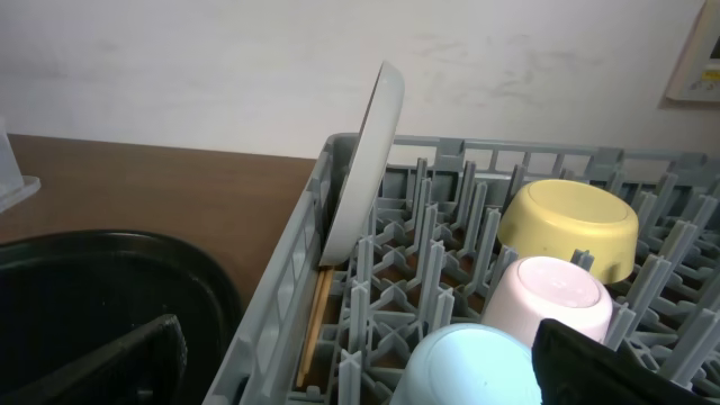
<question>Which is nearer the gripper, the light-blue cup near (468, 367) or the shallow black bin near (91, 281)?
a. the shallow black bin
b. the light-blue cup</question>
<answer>b. the light-blue cup</answer>
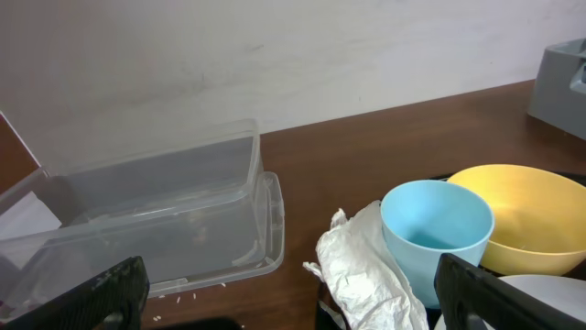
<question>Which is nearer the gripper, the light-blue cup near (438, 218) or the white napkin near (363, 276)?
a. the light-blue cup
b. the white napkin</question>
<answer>b. the white napkin</answer>
